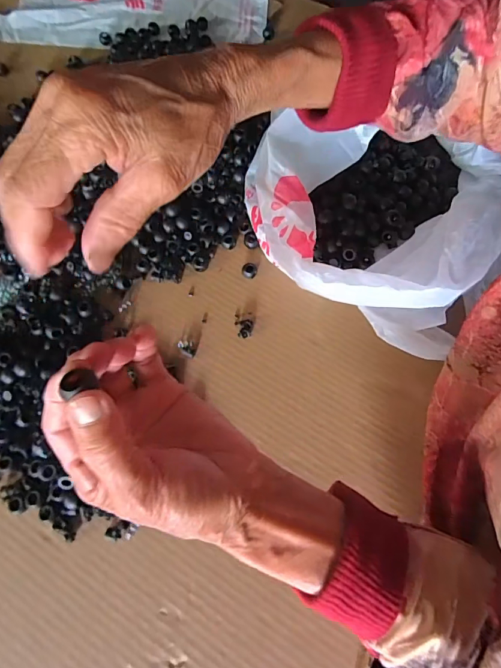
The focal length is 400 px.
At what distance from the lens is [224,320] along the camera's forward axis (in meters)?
0.393

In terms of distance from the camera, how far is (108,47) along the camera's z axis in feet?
1.589

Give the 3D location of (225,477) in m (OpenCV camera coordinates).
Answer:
(-0.012, 0.070, 0.215)

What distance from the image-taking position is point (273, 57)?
0.590ft

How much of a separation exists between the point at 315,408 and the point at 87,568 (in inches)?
8.60

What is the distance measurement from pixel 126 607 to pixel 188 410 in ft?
0.634

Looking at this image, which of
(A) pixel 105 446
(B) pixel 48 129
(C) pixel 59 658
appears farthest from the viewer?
(C) pixel 59 658

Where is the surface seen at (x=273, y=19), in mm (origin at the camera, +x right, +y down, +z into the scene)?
(33, -439, 502)

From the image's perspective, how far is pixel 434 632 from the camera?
235 millimetres

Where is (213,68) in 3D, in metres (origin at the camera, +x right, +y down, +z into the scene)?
(-0.016, -0.123, 0.171)

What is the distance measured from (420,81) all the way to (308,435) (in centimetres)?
28.3

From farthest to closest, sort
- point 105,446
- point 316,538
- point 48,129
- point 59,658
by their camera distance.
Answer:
point 59,658, point 316,538, point 105,446, point 48,129

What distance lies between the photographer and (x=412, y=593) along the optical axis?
0.786 ft

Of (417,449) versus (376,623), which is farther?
(417,449)

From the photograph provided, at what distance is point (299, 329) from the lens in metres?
0.387

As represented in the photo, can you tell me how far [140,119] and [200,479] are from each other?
0.163m

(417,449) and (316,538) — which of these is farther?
(417,449)

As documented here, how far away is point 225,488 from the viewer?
212mm

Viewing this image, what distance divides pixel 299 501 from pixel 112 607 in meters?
0.192

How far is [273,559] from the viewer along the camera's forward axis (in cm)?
23.1

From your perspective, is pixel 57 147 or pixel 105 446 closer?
pixel 57 147

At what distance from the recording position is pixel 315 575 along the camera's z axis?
0.775ft

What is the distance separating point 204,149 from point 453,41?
0.176 metres
